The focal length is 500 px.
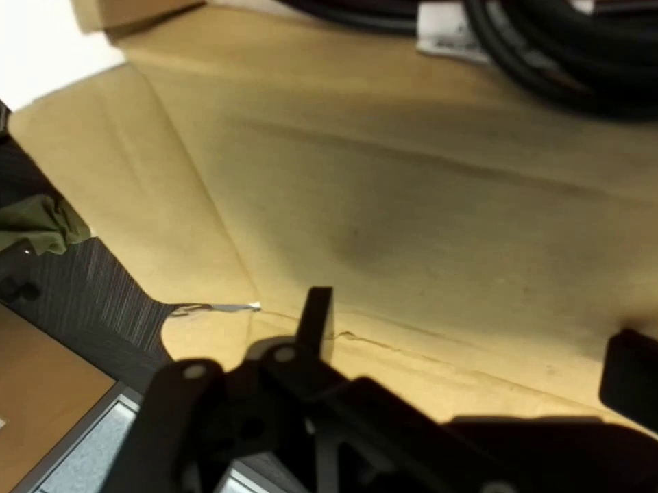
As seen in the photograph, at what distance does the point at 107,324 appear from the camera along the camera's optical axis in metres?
1.880

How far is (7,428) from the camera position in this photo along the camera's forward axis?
182.4cm

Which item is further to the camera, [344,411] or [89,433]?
[89,433]

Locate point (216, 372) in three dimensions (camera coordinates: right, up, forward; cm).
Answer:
(-2.4, -2.7, 11.0)

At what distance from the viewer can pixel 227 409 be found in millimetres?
113

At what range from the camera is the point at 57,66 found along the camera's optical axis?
0.184 meters

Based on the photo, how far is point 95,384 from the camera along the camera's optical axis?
2.051 m

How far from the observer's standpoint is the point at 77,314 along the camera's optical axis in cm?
192.2

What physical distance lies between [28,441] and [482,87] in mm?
2160

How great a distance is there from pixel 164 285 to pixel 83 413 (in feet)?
6.770

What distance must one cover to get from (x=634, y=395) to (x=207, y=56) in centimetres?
14.4

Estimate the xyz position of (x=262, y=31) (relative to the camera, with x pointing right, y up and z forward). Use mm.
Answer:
(-16, 53, 125)

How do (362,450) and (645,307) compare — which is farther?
(645,307)

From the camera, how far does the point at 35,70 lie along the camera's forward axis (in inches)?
7.49

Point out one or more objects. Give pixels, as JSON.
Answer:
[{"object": "lid", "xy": [407, 225]}]

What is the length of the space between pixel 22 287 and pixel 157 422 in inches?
83.93

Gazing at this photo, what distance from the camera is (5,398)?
185.8 cm

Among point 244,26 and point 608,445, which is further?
point 244,26
